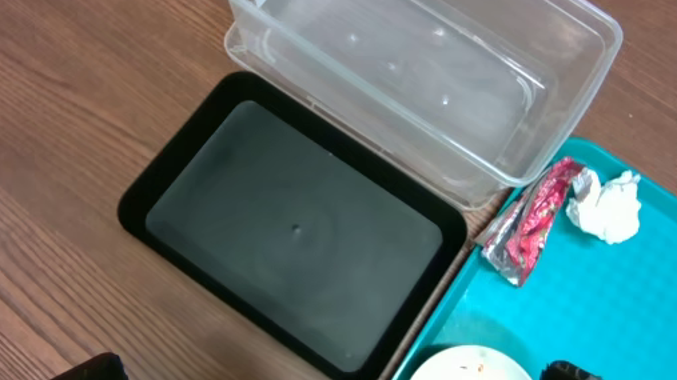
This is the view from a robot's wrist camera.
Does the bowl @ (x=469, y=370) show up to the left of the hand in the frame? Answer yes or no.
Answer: no
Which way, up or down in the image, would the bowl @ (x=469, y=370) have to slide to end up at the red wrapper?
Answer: up
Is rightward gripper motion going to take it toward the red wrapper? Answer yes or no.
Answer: yes
